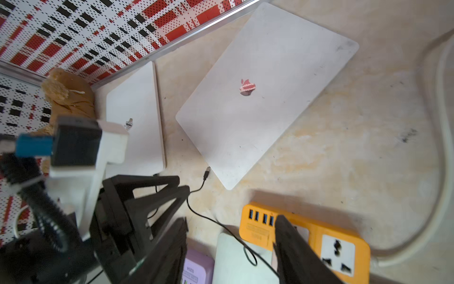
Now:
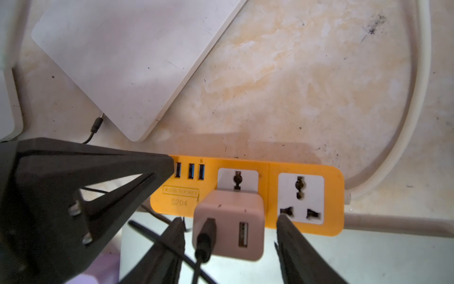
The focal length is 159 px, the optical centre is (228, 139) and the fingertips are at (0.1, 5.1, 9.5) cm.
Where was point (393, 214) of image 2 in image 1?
out of view
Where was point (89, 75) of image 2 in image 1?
[205, 145]
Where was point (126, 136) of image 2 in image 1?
[224, 185]
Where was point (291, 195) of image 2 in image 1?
[330, 251]
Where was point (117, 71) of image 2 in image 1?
[221, 145]
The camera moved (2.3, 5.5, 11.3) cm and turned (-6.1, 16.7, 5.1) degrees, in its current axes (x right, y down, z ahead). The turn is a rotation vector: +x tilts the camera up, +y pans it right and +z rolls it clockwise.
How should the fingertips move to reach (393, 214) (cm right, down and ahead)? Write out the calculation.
In image 1: out of view, so can't triangulate
Depth ≈ 13.8 cm
Right of the camera ≈ 14.4 cm
Down from the camera ≈ 6.1 cm
From the fingertips = (right, down, depth) - fingertips = (14.4, 6.1, 13.8) - (0.1, 5.1, 9.5) = (14.3, 1.0, 4.3) cm
Between the fingers? no
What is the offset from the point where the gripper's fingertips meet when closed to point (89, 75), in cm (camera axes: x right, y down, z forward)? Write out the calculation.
In image 1: (205, 145)
Lens distortion: small
Corrected for the turn = (205, 145) rotated by (6.1, -16.7, -5.1) degrees = (154, 132)
Disparity in x = 154 - 89 = 65 px
Pixels from centre = 154 - 228 = -74 px
Depth = (focal length * move right - pixels from centre * move ahead) / disparity = (159 * 2.3 - (-74) * 11.3) / 65 = (365.7 - (-836.2)) / 65 = 1201.9 / 65 = 18.5 cm
Right of the camera ≈ -16.3 cm
Down from the camera ≈ -7.0 cm
From the fingertips = (right, down, depth) - fingertips = (-16.3, -7.0, 18.5) - (0.1, 5.1, 9.5) = (-16.4, -12.1, 9.0) cm
Between the fingers? no
